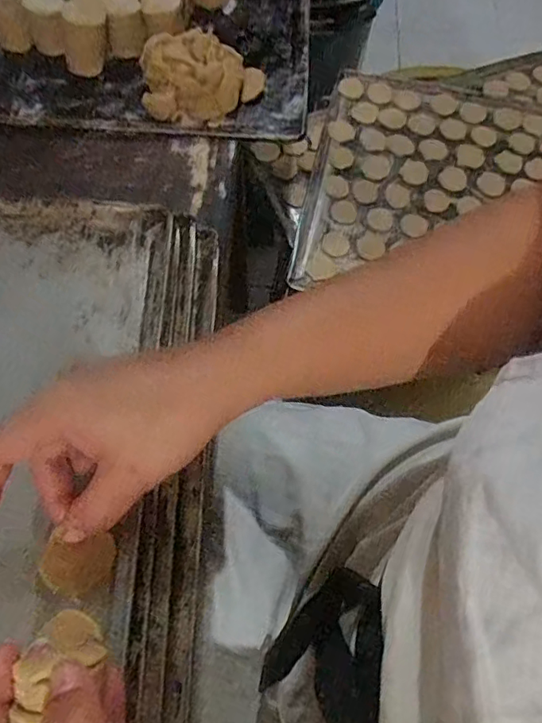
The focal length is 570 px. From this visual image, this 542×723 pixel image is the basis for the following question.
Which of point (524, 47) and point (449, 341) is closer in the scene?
point (449, 341)

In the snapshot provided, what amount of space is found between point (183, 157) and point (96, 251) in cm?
11.6

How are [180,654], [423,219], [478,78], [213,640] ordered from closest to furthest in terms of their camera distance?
[180,654], [213,640], [423,219], [478,78]

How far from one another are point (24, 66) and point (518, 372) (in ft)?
1.52

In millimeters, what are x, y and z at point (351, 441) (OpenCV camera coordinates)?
(67, 67, 478)

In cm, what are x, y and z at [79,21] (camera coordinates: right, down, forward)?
(-14.7, -26.2, 44.2)

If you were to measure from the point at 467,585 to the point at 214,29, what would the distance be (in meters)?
0.49

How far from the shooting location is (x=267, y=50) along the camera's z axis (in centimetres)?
48.2

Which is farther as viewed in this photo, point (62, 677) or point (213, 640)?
point (213, 640)

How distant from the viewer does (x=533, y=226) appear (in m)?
0.29

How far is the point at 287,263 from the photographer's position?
60.1 centimetres

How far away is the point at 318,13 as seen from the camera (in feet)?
2.66

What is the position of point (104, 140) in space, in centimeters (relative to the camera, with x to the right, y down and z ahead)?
(-12.9, -17.2, 44.5)

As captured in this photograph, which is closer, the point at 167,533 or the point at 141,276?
the point at 167,533

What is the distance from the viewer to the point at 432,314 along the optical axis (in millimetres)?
301

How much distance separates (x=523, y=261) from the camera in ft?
0.93

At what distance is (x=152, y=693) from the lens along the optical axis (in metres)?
0.27

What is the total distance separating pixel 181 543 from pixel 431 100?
639 mm

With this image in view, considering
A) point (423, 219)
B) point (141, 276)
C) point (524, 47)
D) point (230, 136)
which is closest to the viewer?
point (141, 276)

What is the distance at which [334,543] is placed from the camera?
0.44 m

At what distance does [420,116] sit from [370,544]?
535mm

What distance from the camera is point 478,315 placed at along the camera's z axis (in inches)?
11.66

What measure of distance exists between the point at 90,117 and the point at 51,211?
11.6cm
